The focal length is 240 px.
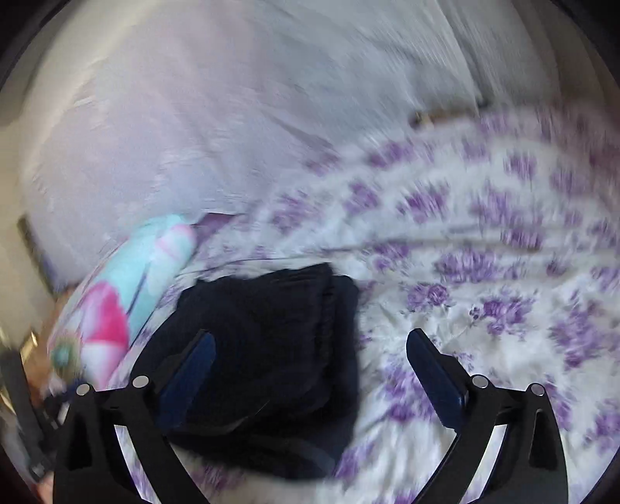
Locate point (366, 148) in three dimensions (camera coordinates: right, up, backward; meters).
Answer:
(0.073, 0.154, -0.285)

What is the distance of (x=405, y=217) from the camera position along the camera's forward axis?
9.67 inches

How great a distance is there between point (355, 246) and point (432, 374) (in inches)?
8.06

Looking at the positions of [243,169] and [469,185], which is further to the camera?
[243,169]

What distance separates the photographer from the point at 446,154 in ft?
0.786

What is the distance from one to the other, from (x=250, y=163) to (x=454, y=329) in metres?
0.390

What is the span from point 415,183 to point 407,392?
0.219 meters

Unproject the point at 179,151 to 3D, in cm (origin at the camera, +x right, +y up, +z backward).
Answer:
(-26.7, 22.7, -39.0)

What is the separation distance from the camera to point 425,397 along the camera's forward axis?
0.455 feet

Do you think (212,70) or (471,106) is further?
(212,70)

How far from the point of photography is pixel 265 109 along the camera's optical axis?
0.315 m

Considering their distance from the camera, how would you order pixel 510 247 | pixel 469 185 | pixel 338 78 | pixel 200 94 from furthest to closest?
pixel 200 94 → pixel 338 78 → pixel 469 185 → pixel 510 247

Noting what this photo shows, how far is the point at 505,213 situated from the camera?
0.195 meters

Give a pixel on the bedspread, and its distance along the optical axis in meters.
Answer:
(484, 290), 0.173 meters

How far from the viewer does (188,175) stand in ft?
1.392

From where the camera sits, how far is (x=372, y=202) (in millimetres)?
268

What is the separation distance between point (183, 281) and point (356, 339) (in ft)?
1.175

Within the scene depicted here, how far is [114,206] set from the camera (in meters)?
0.471
